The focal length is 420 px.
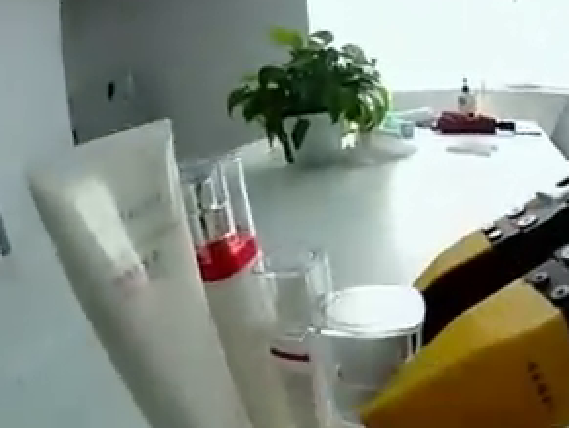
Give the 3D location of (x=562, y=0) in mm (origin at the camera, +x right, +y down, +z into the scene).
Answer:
(1434, -1297, 1714)

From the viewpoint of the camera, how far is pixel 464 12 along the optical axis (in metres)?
2.029

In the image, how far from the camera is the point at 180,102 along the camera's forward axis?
3016mm

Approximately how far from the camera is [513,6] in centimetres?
187.5

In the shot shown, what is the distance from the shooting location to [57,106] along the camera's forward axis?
2587mm

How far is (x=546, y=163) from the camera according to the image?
78.4cm

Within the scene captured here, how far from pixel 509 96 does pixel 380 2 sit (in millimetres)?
954

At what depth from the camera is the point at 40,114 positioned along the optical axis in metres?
2.454

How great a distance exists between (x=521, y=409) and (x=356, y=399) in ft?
0.122

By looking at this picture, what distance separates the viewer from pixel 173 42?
2.910 metres

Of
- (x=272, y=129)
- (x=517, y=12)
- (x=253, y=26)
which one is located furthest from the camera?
(x=253, y=26)

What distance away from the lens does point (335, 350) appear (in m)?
0.087

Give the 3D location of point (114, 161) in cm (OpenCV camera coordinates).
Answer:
(-5.7, -1.9, 12.8)

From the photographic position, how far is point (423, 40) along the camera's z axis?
2198 mm

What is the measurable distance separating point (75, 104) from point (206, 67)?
5.189 ft

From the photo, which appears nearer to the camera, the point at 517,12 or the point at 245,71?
the point at 517,12

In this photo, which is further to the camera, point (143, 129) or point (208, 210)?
point (208, 210)

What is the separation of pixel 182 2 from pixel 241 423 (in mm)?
3237

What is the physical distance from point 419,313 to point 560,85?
244.5cm

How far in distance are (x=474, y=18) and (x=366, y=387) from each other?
8.136 ft

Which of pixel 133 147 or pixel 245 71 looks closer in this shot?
pixel 133 147

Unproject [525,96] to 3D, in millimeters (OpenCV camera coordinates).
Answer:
(1284, -712, 1961)

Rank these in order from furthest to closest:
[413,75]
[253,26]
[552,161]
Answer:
1. [253,26]
2. [413,75]
3. [552,161]
